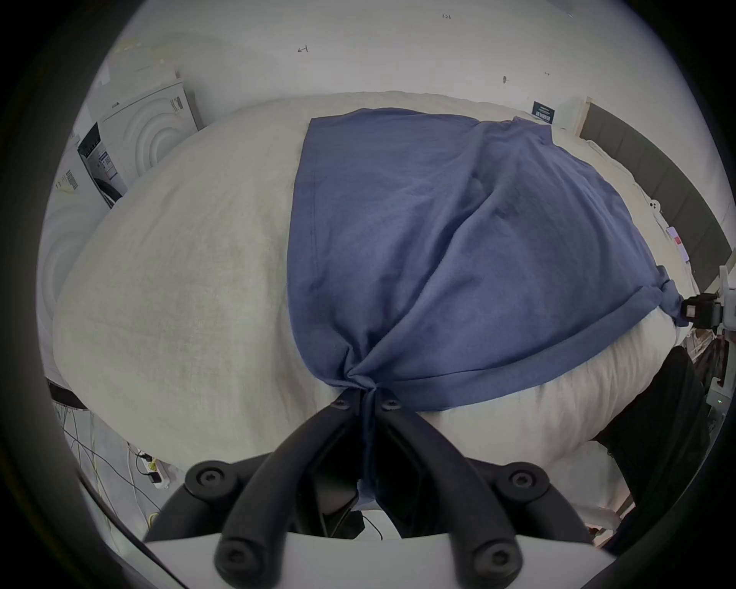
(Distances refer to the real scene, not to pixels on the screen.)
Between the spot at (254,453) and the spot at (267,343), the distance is 0.071 m.
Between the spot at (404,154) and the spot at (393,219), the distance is 0.124 m.
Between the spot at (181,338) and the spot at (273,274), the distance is 0.087 m.
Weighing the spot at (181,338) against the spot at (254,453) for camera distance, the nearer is the spot at (254,453).
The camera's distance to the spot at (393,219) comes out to 0.165 m.
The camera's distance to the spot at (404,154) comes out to 0.222 m.
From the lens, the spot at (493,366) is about 0.120 m away.
